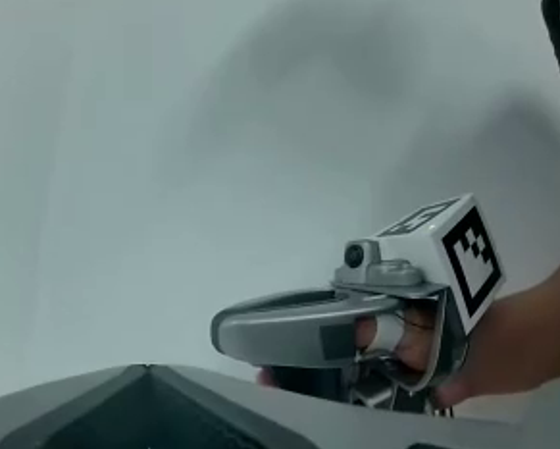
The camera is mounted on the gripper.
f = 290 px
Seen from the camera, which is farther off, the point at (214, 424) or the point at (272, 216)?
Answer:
point at (272, 216)
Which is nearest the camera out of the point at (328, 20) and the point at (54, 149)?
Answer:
point at (328, 20)
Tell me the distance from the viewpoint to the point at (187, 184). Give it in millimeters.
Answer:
434
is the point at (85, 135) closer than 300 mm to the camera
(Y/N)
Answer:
N
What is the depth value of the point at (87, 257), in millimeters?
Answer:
461
